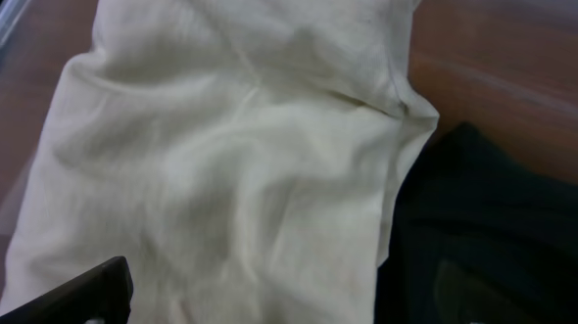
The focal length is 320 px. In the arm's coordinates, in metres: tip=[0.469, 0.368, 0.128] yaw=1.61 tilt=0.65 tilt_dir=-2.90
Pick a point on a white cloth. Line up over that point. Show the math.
White cloth: pixel (240, 120)
Going straight down, the gripper lands at: (320, 245)
Error right in the image: about -0.039 m
Error up in the image: about 0.072 m
Image right, in the arm's axes = (cos(yaw), sin(yaw)) = (cos(1.61), sin(1.61)) = (-0.039, 0.999)
Image up, in the arm's axes = (-sin(yaw), cos(yaw)) = (-0.999, -0.039)
Move = error right * image right + error up * image up = -0.039 * (-0.039, 0.999) + 0.072 * (-0.999, -0.039) = (-0.070, -0.042) m
Target = tip + move = (0.469, 0.368) + (-0.070, -0.042) = (0.399, 0.326) m
Distance to move = sqrt((-0.070)^2 + (-0.042)^2) = 0.082 m
Lined up before moving (within 0.02 m)? 0.082 >= 0.02, so no
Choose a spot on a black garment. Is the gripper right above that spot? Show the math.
Black garment: pixel (495, 266)
Going straight down, the gripper lands at: (320, 245)
Error right in the image: about 0.086 m
Error up in the image: about -0.005 m
Image right, in the arm's axes = (cos(yaw), sin(yaw)) = (cos(1.61), sin(1.61)) = (-0.039, 0.999)
Image up, in the arm's axes = (-sin(yaw), cos(yaw)) = (-0.999, -0.039)
Move = error right * image right + error up * image up = 0.086 * (-0.039, 0.999) + (-0.005) * (-0.999, -0.039) = (0.002, 0.086) m
Target = tip + move = (0.469, 0.368) + (0.002, 0.086) = (0.471, 0.454) m
Distance to move = sqrt(0.002^2 + 0.086^2) = 0.086 m
Lined up (within 0.02 m)? 0.086 >= 0.02, so no
